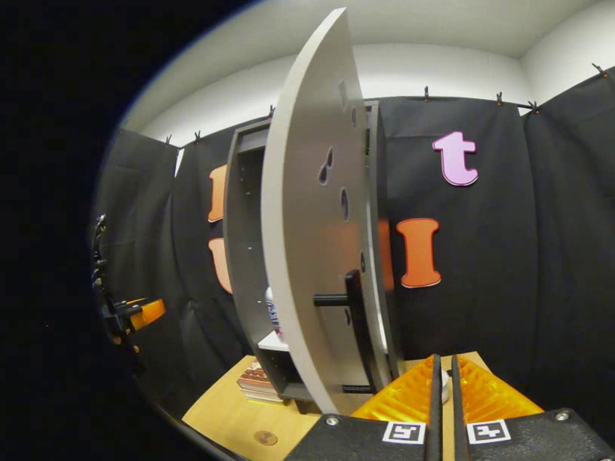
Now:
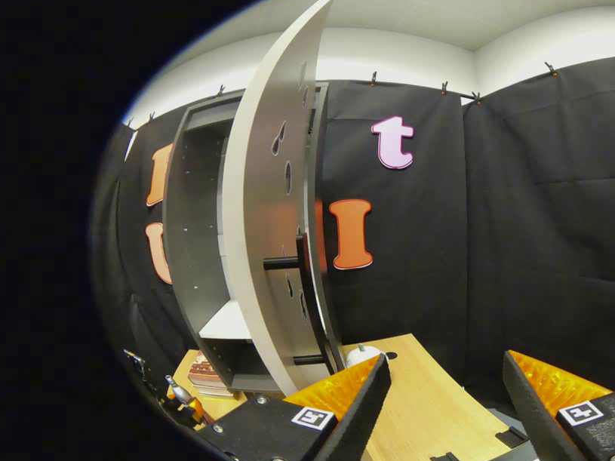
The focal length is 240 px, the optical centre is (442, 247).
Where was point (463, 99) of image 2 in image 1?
[521, 110]
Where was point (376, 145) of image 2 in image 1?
[440, 162]
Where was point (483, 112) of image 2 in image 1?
[543, 121]
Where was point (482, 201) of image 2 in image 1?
[552, 215]
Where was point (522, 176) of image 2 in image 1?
[590, 187]
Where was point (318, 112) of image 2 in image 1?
[372, 132]
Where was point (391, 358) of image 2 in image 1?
[451, 375]
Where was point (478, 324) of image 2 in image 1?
[546, 344]
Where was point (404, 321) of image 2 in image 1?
[470, 339]
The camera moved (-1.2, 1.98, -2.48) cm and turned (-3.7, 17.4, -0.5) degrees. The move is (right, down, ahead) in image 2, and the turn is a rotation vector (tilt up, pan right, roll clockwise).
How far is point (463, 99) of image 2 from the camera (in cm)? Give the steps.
In image 1: (521, 110)
Lens distortion: too large to triangulate
Estimated depth ≈ 121.7 cm
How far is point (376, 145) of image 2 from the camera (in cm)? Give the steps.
In image 1: (440, 162)
Lens distortion: too large to triangulate
Estimated depth ≈ 95.1 cm
